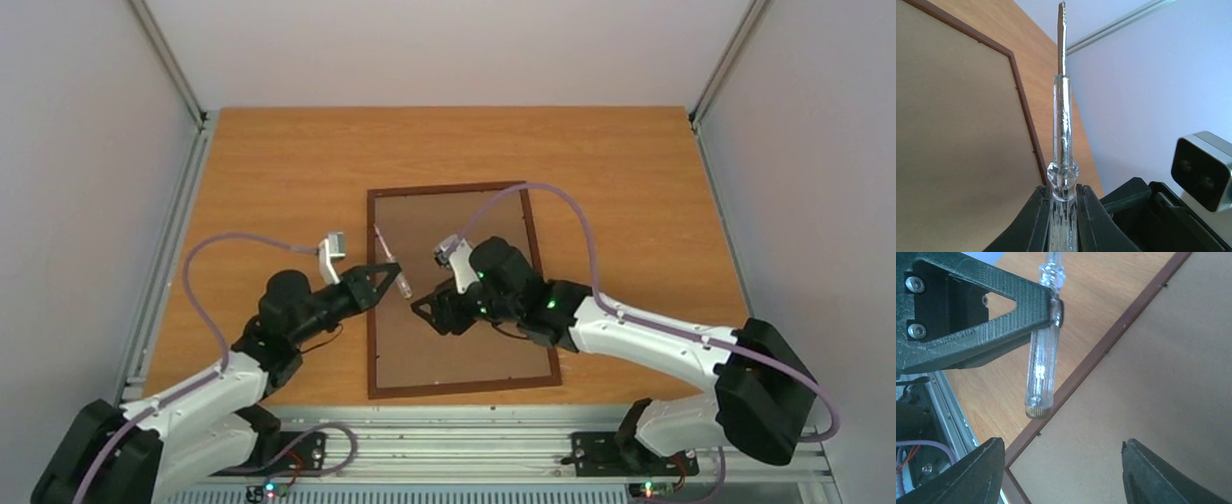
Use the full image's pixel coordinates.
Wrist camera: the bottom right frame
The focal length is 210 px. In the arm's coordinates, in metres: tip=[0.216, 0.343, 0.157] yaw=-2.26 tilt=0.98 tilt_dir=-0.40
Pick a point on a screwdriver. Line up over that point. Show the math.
Screwdriver: at (1040, 373)
Where the gripper would land: (1118, 467)
Offset right in the picture ≈ -0.005 m
Offset up in the picture ≈ 0.033 m
Picture right, in the arm's axes = (cos(yaw), sin(yaw)) = (cos(-2.26), sin(-2.26)) = (-0.636, -0.772)
Picture up, in the arm's axes = (-sin(yaw), cos(yaw)) = (0.772, -0.636)
Move = offset right * picture right + offset up * picture up = -0.005 * (-0.636, -0.772) + 0.033 * (0.772, -0.636) = (0.029, -0.017) m
Goal = tip + move = (0.216, 0.343) + (0.029, -0.017) = (0.245, 0.326) m
Length of the move = sqrt(0.029^2 + (-0.017)^2) = 0.034 m
Lined up to begin with (within 0.02 m)? 0.034 >= 0.02, so no
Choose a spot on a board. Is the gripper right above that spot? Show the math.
Board: at (1158, 373)
Where the gripper would land: (1118, 467)
Offset right in the picture ≈ 0.057 m
Offset up in the picture ≈ 0.096 m
Picture right, in the arm's axes = (cos(yaw), sin(yaw)) = (cos(-2.26), sin(-2.26)) = (-0.636, -0.772)
Picture up, in the arm's axes = (-sin(yaw), cos(yaw)) = (0.772, -0.636)
Move = offset right * picture right + offset up * picture up = 0.057 * (-0.636, -0.772) + 0.096 * (0.772, -0.636) = (0.038, -0.105) m
Goal = tip + move = (0.216, 0.343) + (0.038, -0.105) = (0.254, 0.238) m
Length of the move = sqrt(0.038^2 + (-0.105)^2) = 0.112 m
Lined up (within 0.02 m)? 0.112 >= 0.02, so no
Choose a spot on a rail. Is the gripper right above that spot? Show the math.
Rail: at (1090, 360)
Where the gripper would land: (1118, 467)
Offset right in the picture ≈ -0.021 m
Offset up in the picture ≈ 0.132 m
Picture right, in the arm's axes = (cos(yaw), sin(yaw)) = (cos(-2.26), sin(-2.26)) = (-0.636, -0.772)
Picture up, in the arm's axes = (-sin(yaw), cos(yaw)) = (0.772, -0.636)
Move = offset right * picture right + offset up * picture up = -0.021 * (-0.636, -0.772) + 0.132 * (0.772, -0.636) = (0.115, -0.068) m
Goal = tip + move = (0.216, 0.343) + (0.115, -0.068) = (0.331, 0.275) m
Length of the move = sqrt(0.115^2 + (-0.068)^2) = 0.134 m
Lined up (within 0.02 m)? 0.134 >= 0.02, so no
